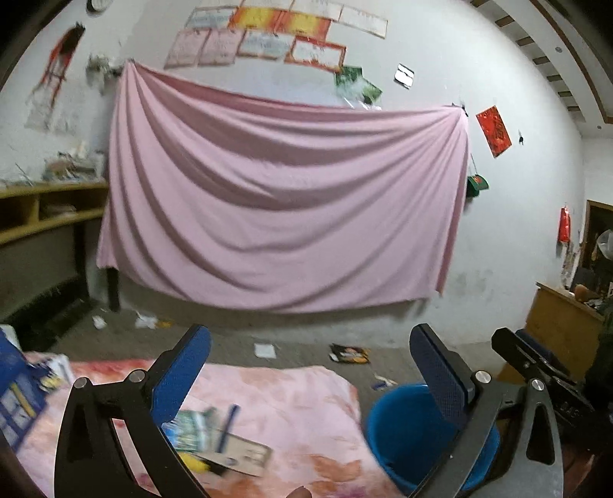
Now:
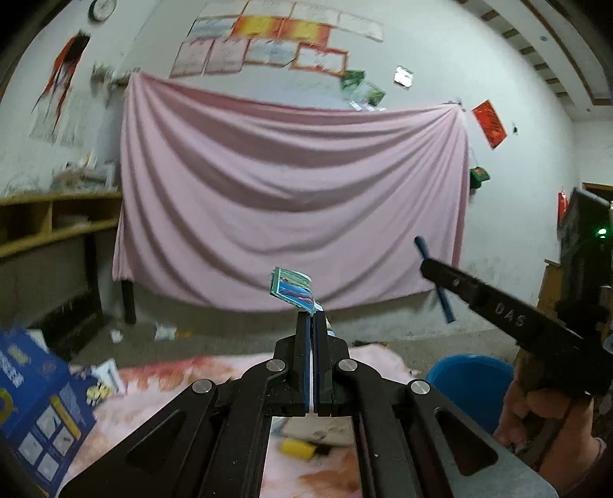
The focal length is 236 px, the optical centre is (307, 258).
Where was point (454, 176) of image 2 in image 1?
[450, 182]
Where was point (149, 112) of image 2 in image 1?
[140, 103]
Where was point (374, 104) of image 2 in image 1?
[369, 102]
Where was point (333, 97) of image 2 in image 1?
[326, 93]
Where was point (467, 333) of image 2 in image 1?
[452, 345]
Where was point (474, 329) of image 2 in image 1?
[460, 341]
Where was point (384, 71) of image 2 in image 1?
[384, 69]
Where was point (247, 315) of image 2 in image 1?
[225, 310]
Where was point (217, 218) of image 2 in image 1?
[197, 213]
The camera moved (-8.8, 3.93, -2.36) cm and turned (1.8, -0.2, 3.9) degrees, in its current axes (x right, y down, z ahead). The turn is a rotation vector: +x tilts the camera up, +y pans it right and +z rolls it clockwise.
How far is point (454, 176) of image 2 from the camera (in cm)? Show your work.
In image 1: (450, 182)
Lens distortion: too large to triangulate
Depth by eye ≈ 105.5 cm
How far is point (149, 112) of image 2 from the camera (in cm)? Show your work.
In image 1: (140, 103)
Lens distortion: too large to triangulate
Depth by eye ≈ 74.8 cm
